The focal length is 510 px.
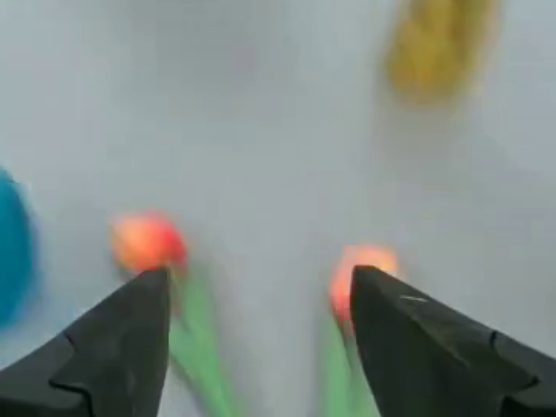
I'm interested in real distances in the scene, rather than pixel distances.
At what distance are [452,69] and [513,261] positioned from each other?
5.45 inches

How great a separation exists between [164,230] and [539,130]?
0.279 metres

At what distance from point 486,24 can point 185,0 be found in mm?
256

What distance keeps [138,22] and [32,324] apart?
28.2 cm

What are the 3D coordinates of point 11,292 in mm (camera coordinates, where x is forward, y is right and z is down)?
(245, -137, 44)

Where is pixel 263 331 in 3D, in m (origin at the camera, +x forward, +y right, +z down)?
(0.291, -0.009, 0.070)

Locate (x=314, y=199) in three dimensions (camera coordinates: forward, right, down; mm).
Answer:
(344, 23, -6)

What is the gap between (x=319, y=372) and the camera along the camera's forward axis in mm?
281

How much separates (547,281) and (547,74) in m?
0.187

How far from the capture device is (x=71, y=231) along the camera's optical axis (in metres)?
0.317

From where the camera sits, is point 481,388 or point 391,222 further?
point 391,222

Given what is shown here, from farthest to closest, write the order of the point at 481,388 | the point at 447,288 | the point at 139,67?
1. the point at 139,67
2. the point at 447,288
3. the point at 481,388

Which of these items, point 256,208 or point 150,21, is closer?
point 256,208

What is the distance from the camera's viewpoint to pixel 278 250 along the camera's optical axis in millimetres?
320

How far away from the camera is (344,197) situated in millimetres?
346

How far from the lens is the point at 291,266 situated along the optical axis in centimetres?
31.5

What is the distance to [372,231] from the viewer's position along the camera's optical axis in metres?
0.333

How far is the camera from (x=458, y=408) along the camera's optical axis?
7.1 cm

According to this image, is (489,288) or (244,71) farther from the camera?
(244,71)

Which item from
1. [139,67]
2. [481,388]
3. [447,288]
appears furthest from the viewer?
[139,67]

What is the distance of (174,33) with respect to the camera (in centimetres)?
43.1

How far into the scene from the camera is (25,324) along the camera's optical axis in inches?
11.05

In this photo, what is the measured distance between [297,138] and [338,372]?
0.552 ft
